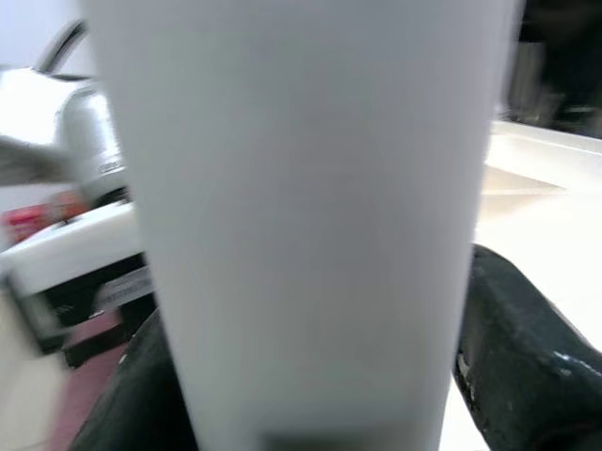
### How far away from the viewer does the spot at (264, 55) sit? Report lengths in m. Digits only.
0.046

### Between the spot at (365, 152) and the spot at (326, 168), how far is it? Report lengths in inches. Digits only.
0.2

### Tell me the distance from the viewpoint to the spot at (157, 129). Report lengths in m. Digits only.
0.051

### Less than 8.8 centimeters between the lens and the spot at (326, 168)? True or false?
True.

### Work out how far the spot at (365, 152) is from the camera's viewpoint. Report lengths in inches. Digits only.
2.0

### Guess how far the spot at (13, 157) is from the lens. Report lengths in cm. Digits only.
17.3

